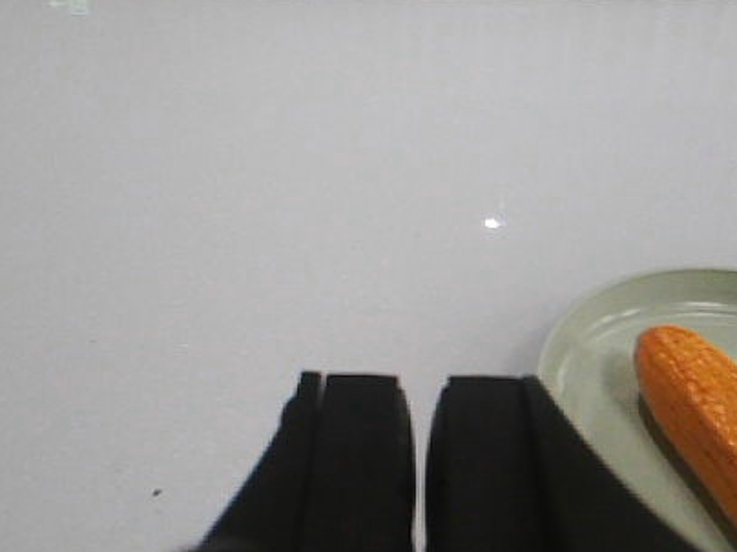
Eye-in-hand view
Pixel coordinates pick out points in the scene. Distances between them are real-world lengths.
A straight line from the spot at (146,26) to the spot at (639,33) would be 42.1 centimetres long.
The spot at (663,347) and the spot at (639,33) differ in depth, and the closer of them is the spot at (663,347).
From the viewpoint of this photo, the spot at (351,543) is 8.3 centimetres away.
The image puts the spot at (146,26) at a depth of 76.0 centimetres.
The spot at (436,363) sits 45.0 centimetres from the camera.
